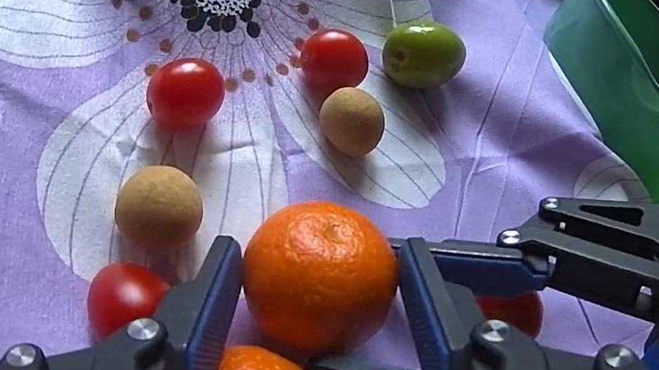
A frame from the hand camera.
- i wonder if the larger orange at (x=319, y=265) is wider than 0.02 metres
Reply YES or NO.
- YES.
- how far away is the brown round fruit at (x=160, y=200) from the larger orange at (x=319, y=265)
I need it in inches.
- About 1.9 inches.
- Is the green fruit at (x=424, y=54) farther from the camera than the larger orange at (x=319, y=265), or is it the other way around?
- The green fruit.
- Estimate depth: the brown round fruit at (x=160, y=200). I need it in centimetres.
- About 11.5 centimetres.
